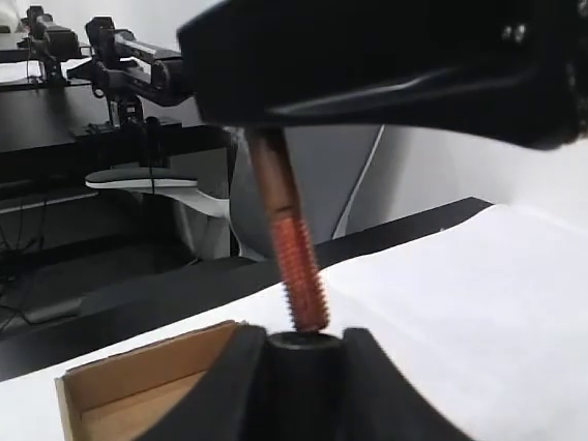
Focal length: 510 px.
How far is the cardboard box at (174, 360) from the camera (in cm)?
40.1
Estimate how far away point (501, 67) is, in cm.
8.8
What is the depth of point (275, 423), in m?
0.103
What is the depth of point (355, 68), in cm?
9.8
